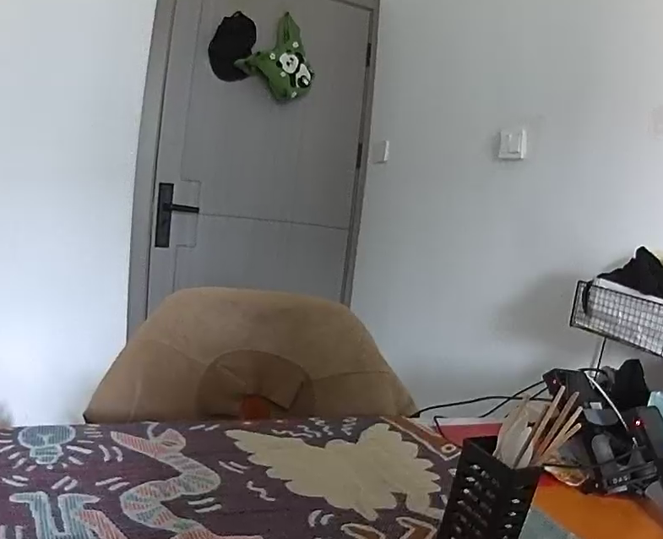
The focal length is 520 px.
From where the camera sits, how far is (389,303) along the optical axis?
188.0 centimetres

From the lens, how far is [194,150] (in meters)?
1.819

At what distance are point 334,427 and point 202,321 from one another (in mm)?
322

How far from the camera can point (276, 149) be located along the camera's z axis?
6.417 feet

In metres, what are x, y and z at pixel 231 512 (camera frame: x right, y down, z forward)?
(-0.100, 0.247, 0.485)

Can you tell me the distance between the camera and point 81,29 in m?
1.581

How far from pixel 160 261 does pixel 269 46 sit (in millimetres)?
928

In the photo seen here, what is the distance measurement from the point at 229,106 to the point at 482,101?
89.8 centimetres

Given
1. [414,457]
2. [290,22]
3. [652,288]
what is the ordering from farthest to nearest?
[290,22] → [652,288] → [414,457]

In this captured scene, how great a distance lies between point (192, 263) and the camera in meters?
1.870

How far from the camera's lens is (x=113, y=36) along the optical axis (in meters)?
1.636

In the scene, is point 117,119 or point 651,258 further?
point 117,119

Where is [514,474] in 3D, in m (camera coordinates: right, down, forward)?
(0.166, 0.169, 0.411)

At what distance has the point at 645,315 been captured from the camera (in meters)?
0.813

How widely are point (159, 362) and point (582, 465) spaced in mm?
725

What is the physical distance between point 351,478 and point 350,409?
29.3cm

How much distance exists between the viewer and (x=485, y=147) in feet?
4.817

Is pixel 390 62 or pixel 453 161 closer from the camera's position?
pixel 453 161

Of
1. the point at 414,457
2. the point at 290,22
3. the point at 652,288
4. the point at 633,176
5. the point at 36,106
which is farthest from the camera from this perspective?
the point at 290,22

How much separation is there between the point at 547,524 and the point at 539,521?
0.011 meters

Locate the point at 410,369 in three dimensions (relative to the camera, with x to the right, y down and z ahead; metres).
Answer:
(0.269, 0.327, 1.712)

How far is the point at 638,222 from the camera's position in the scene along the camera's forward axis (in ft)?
3.256

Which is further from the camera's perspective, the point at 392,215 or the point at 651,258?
the point at 392,215
